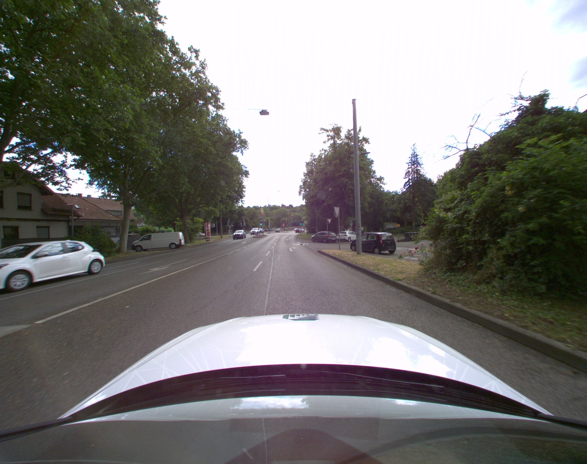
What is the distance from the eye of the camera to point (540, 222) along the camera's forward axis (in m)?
3.59

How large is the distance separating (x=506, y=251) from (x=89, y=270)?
13498mm

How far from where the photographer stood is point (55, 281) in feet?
25.0

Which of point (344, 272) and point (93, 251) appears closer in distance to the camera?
point (344, 272)

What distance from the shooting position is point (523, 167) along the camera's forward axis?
12.9ft

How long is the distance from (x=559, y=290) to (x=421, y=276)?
2775 mm

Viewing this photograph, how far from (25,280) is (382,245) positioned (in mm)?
15831

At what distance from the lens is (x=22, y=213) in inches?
679

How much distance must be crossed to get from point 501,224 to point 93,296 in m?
9.88

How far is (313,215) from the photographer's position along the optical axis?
49078mm

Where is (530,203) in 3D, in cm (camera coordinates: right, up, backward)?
(389, 45, -367)

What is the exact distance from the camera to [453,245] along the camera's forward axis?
19.9ft

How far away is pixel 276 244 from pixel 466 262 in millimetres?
21045

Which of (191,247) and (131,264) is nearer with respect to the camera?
(131,264)

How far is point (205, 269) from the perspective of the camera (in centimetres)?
935

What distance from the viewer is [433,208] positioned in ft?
22.3

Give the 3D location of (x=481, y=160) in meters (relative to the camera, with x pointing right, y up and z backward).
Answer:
(4.14, 1.55, -4.94)

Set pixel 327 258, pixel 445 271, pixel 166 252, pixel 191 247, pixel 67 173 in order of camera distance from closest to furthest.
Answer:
pixel 445 271 < pixel 327 258 < pixel 67 173 < pixel 166 252 < pixel 191 247

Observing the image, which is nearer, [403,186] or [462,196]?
[462,196]

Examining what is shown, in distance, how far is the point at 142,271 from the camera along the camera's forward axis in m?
9.51

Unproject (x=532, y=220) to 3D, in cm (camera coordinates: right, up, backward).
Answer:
(395, 17, -369)

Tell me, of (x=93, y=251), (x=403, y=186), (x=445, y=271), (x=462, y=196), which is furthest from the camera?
(x=403, y=186)

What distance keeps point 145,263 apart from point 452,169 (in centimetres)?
1529
